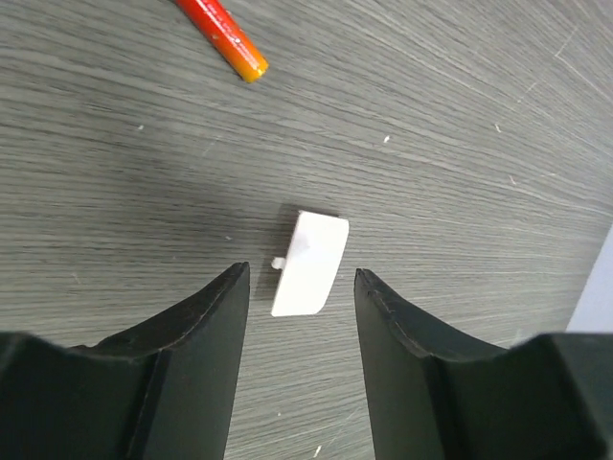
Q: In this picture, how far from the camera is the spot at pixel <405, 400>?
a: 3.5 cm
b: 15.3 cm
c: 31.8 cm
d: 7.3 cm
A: d
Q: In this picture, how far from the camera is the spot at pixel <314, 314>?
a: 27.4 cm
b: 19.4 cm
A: b
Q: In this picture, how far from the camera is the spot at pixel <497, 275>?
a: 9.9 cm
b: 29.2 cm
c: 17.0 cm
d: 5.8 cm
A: b
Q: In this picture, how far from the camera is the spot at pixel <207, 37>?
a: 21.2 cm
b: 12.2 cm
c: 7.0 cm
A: b
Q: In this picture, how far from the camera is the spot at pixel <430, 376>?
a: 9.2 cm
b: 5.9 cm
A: b
